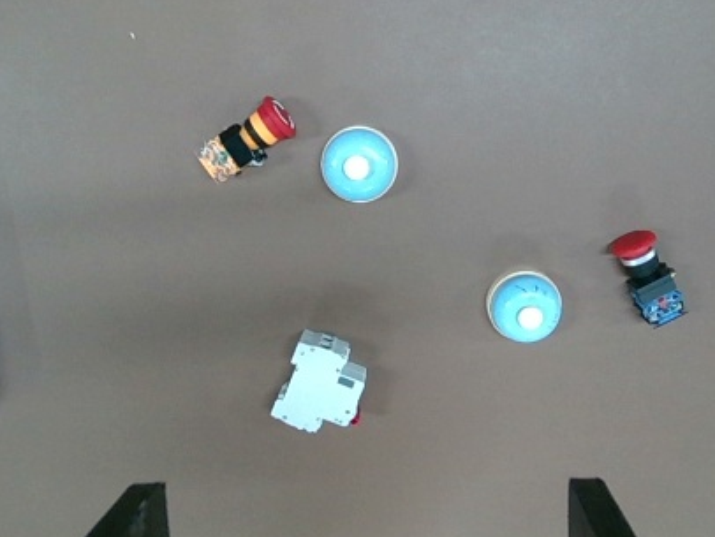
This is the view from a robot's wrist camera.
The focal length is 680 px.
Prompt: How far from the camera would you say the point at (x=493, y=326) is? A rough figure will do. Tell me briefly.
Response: 60 cm from the camera.

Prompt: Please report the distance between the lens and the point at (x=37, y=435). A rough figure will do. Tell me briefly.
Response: 66 cm.

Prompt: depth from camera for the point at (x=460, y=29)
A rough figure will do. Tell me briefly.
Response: Estimated at 54 cm.

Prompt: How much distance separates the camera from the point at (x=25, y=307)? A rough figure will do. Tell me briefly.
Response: Approximately 63 cm.

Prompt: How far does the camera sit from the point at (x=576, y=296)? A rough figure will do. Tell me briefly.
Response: It's 59 cm away.

